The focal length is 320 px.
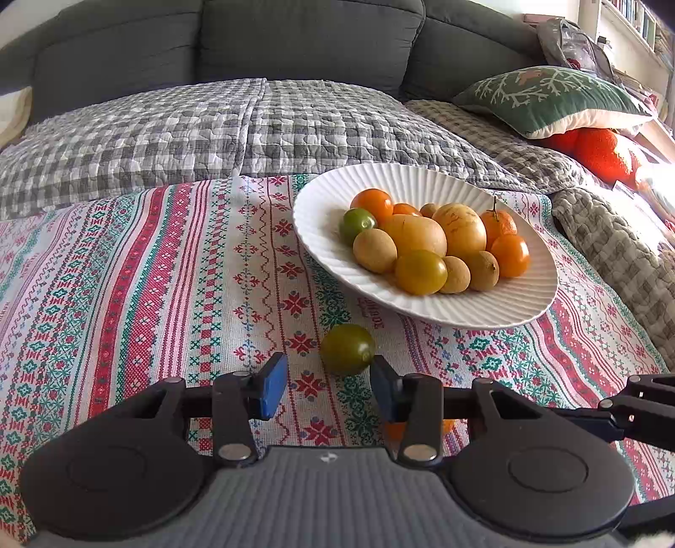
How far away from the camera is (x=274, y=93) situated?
1.754 feet

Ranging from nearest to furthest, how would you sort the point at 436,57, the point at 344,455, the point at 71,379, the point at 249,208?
the point at 344,455, the point at 71,379, the point at 249,208, the point at 436,57

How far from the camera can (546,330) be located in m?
0.200

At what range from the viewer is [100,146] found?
275 mm

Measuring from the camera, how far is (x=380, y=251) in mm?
190

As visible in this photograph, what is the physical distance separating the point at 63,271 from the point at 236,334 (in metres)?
0.180

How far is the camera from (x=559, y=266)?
0.267m

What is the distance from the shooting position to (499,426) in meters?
0.064

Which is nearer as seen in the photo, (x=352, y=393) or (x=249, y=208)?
(x=352, y=393)

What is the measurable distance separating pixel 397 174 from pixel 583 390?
255mm

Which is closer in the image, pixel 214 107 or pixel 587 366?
pixel 587 366

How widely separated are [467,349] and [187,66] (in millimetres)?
883

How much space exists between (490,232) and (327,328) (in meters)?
0.147

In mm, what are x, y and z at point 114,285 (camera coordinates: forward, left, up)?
(188, 154, 2)

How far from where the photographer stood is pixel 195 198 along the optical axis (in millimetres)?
271

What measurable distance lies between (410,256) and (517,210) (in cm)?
24.0

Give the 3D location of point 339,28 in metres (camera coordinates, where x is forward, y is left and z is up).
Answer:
(0.587, -0.028, 0.653)

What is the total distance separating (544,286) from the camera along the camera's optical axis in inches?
7.34

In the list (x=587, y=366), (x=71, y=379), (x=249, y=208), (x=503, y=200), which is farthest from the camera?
(x=503, y=200)

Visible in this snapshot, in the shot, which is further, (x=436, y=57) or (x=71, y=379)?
(x=436, y=57)

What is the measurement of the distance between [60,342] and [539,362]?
33.3cm

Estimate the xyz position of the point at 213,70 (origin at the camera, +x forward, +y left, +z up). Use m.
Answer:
(0.628, 0.295, 0.563)

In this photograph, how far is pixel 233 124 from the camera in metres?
0.307
